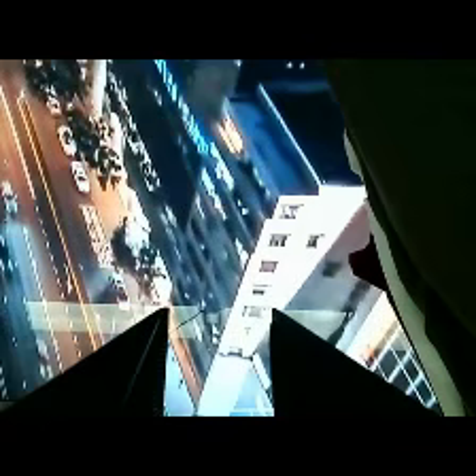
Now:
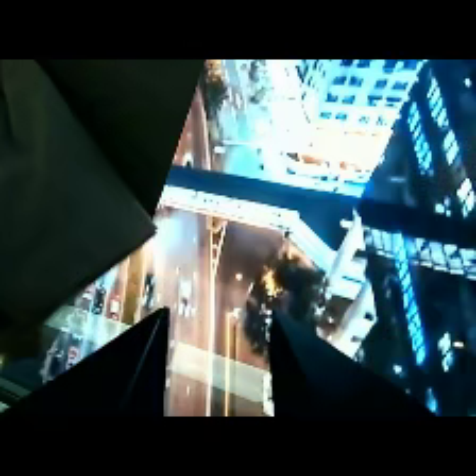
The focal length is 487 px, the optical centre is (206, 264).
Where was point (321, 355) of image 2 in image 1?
on the gripper
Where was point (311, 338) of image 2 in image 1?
on the gripper
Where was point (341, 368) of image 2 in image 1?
on the gripper
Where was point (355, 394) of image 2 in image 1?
on the gripper
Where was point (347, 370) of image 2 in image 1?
on the gripper
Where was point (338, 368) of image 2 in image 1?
on the gripper
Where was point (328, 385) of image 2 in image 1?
on the gripper
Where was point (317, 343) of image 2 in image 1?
on the gripper
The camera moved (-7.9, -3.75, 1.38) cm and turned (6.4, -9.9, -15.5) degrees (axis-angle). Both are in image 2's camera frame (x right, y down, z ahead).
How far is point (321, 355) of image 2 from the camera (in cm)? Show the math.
Same point in image 1: it moves with the camera, so can't triangulate
Estimated depth ≈ 12.6 cm
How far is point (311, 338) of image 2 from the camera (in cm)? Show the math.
Same point in image 1: it moves with the camera, so can't triangulate
Estimated depth ≈ 13.8 cm
